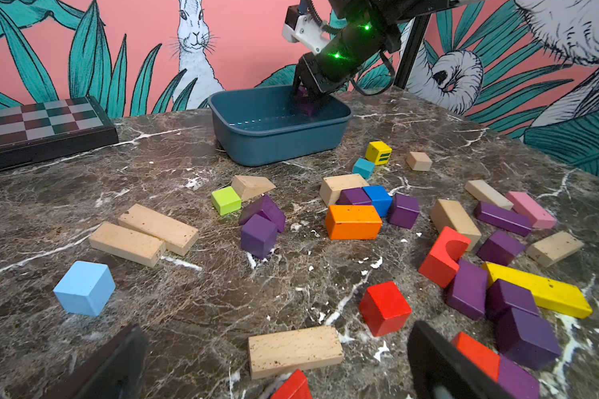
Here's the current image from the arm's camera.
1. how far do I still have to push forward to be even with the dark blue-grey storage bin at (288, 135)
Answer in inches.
13.5
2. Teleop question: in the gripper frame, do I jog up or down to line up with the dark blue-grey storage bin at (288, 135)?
down
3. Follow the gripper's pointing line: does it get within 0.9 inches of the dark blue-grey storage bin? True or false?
False.
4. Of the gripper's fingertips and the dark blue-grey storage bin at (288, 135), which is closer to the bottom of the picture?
The gripper's fingertips.
